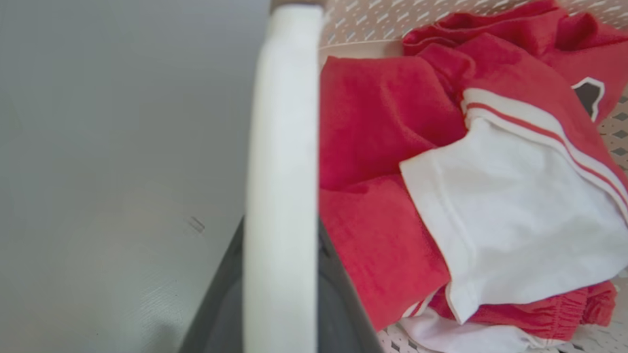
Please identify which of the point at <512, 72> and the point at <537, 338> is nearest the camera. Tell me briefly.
The point at <512, 72> sits closer.
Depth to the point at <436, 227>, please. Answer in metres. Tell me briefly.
It's roughly 0.165 m from the lens.
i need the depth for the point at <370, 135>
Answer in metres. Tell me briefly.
Somewhere near 0.161 m.
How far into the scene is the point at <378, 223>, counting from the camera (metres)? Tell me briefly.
0.154 m or so.
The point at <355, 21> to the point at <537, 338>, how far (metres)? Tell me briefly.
It's about 0.193 m.
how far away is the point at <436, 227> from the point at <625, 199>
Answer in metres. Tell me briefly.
About 0.102 m apart.
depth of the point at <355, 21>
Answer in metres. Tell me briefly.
Maybe 0.165 m.
